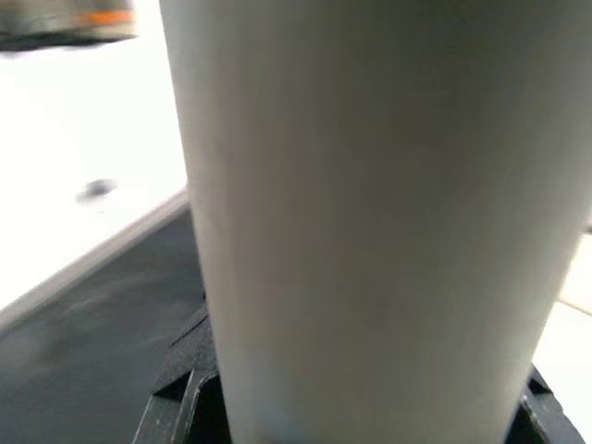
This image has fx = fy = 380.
what is distance of the leg at x=370, y=212 to the camera
Answer: 1.6 in
What depth does the camera see the spot at pixel x=228, y=143 at?
Answer: 1.7 in
What depth does the camera see the spot at pixel x=434, y=286 at?
Answer: 1.8 in
